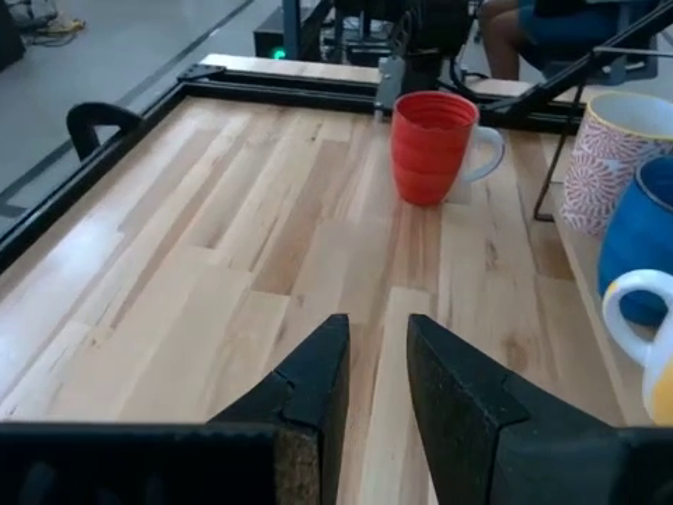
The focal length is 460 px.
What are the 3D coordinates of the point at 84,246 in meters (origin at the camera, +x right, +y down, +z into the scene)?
(-0.255, -0.006, 0.461)

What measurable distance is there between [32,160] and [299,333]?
2.362 meters

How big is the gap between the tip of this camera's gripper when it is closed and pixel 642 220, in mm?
270

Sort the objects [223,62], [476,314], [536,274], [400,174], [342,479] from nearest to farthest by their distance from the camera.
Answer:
1. [342,479]
2. [476,314]
3. [536,274]
4. [400,174]
5. [223,62]

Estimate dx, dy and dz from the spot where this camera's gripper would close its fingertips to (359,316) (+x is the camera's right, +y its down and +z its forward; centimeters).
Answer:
(0.9, 3.6, 28.9)

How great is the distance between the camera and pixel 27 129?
2420 mm

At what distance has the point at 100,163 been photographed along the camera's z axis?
21.70 inches

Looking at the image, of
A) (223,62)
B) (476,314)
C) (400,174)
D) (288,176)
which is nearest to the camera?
(476,314)

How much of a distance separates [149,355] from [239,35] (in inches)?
144.66

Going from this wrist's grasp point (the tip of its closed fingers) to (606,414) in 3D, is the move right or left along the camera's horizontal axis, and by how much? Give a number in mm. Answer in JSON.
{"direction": "right", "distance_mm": 188}

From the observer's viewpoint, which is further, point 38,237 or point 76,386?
point 38,237

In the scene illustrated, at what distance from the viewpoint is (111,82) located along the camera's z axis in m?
2.885

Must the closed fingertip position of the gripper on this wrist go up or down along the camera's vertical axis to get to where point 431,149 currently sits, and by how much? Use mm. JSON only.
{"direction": "up", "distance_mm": 122}

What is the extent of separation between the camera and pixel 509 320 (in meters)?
0.395

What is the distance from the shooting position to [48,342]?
0.372 metres

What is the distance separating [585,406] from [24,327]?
0.456 metres

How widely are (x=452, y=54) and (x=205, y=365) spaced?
51.8 cm

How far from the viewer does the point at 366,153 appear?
23.68 inches

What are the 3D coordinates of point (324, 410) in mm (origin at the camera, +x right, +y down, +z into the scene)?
(-2, 22, 62)

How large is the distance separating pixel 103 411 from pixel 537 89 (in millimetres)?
636

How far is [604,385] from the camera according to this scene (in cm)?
34.8

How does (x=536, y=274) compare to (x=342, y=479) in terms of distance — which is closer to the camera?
(x=342, y=479)

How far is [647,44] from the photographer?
55.2 cm

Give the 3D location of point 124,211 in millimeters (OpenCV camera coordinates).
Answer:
(-234, -46, 503)

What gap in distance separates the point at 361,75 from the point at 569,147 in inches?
14.15

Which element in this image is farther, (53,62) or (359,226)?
(53,62)

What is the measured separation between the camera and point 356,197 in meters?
0.531
